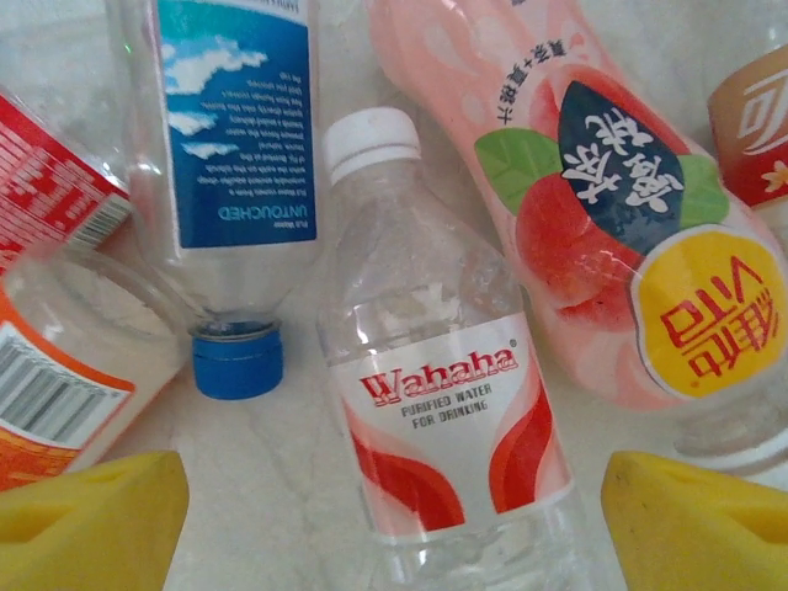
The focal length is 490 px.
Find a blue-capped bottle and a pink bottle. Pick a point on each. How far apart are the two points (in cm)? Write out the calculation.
Blue-capped bottle: pixel (219, 83), depth ~ 12.4 cm
Pink bottle: pixel (653, 273), depth ~ 11.7 cm
Offset in the image plane ~ 11.9 cm
Depth offset = 12.4 - 11.7 = 0.7 cm
Straight-line distance = sqrt(offset in the image plane**2 + depth offset**2) = sqrt(11.9**2 + 0.7**2) = 11.9 cm
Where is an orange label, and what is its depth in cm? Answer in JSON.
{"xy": [58, 400], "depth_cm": 13.0}
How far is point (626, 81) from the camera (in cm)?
13.7
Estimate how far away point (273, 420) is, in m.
0.185
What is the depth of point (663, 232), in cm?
11.8
